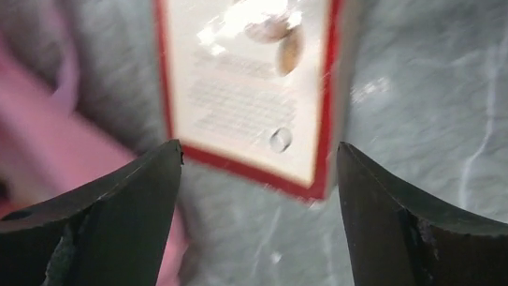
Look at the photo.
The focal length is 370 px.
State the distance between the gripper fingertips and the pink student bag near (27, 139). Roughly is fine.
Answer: 20 centimetres
